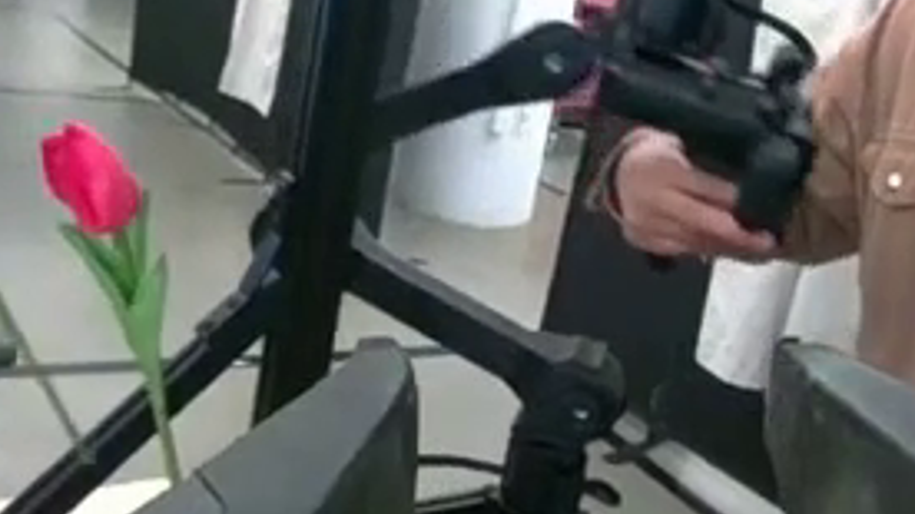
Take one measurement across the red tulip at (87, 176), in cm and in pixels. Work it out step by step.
Real span ≈ 5.6 cm
Endpoints: (53, 137), (127, 222)
Span in pixels = √((127 − 53)² + (222 − 137)²) = 113 px
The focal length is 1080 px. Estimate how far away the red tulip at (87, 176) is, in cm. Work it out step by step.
Depth = focal length × real span ÷ span in pixels = 1080 × 5.6 ÷ 113 = 53.5 cm
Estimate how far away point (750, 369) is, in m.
2.534
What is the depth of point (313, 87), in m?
0.618
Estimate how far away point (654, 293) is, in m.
3.043
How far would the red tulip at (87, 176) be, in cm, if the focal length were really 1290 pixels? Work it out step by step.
Depth = focal length × real span ÷ span in pixels = 1290 × 5.6 ÷ 113 = 63.9 cm
